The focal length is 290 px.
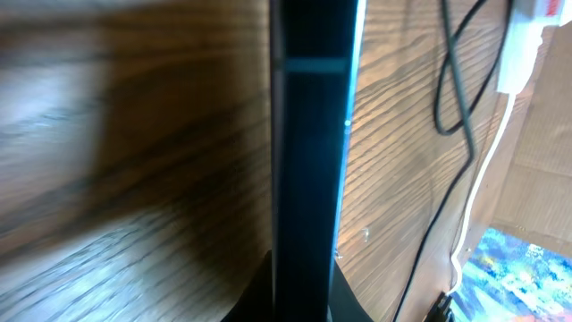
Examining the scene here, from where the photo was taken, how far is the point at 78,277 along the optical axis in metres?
0.084

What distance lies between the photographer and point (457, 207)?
44.0cm

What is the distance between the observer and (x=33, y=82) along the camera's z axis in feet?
0.214

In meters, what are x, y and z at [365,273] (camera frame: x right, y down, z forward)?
(0.068, 0.095, 0.247)

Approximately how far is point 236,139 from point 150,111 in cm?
3.3

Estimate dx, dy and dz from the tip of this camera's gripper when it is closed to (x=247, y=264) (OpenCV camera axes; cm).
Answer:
(-1.7, 1.4, 3.9)

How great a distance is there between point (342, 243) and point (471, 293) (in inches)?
40.44

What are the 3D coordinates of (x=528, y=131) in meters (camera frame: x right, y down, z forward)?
(0.612, -0.077, 0.726)

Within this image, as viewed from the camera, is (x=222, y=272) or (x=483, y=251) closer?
(x=222, y=272)

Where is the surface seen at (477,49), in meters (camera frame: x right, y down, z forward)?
(0.188, -0.110, 0.283)

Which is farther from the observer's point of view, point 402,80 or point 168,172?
point 402,80

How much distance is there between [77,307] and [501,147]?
709 mm

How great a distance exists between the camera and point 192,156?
0.324 feet

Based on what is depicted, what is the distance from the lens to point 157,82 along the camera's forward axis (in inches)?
3.30

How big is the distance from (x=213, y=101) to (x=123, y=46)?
0.100ft

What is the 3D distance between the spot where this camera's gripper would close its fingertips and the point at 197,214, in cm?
3.7

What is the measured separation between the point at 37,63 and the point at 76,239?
0.154ft

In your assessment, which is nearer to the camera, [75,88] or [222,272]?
[75,88]

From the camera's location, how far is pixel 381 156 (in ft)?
0.663

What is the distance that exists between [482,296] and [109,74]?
119.3 cm

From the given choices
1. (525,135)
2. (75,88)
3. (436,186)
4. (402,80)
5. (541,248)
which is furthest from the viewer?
(541,248)

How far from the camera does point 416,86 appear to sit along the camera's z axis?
20.8 centimetres

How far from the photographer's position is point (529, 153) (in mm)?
742

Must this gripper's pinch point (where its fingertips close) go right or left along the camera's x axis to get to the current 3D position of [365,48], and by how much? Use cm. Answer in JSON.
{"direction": "right", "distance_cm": 4.2}

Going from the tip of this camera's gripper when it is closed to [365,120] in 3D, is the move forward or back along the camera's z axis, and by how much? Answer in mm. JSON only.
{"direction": "forward", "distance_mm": 78}

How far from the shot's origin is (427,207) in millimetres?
322

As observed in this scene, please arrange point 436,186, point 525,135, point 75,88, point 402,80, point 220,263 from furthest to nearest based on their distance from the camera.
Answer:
point 525,135, point 436,186, point 402,80, point 220,263, point 75,88
